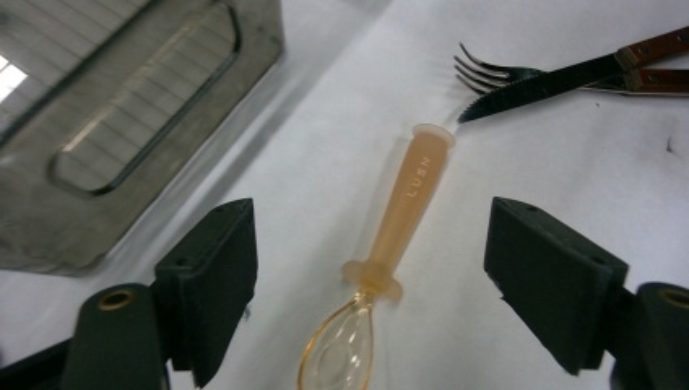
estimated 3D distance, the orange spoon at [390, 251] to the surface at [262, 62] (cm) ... 11.0
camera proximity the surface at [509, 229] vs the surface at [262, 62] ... surface at [509, 229]
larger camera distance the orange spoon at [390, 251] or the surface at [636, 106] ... surface at [636, 106]
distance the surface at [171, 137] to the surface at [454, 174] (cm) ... 12.9
